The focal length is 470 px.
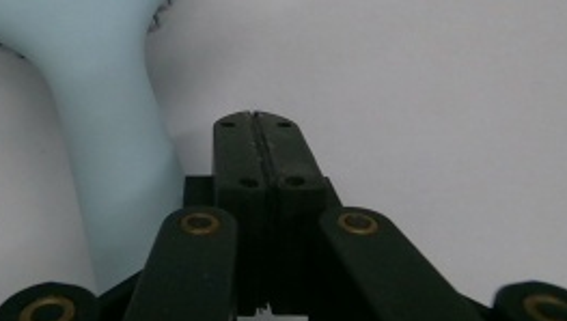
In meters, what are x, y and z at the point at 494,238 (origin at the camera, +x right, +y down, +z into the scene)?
(0.057, 0.021, 0.136)

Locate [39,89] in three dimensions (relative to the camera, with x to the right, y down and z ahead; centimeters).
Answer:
(-6.5, -1.9, 11.7)

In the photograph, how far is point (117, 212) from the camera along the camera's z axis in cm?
8.5

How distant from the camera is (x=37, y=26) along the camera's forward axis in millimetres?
94

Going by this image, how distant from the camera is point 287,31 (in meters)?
0.139

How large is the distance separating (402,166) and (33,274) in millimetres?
100

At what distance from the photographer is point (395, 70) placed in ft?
0.472

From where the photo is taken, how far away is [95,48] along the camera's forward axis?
0.086 metres

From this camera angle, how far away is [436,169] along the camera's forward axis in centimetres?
13.8

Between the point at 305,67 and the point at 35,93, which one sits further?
the point at 305,67

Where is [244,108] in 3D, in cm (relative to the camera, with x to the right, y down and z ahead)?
(-1.1, -1.4, 12.9)

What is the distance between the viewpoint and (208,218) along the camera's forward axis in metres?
0.073

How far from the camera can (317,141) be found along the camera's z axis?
0.132 m

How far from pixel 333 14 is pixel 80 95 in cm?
8.6

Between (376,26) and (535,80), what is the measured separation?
52 millimetres

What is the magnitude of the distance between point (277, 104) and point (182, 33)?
0.112ft

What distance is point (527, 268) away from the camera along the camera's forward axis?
13.6cm

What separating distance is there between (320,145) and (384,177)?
0.020 m

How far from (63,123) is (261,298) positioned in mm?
50

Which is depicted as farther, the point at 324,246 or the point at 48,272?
the point at 48,272

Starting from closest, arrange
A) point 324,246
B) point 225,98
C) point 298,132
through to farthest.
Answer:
point 324,246 → point 298,132 → point 225,98

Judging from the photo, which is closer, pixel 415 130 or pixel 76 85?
pixel 76 85

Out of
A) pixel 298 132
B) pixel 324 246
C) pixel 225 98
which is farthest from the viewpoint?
pixel 225 98
